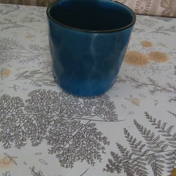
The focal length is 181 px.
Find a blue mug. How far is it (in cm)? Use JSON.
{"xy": [90, 43], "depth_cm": 16.0}
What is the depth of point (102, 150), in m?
0.175
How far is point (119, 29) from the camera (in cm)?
15.7
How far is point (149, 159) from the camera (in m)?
0.172
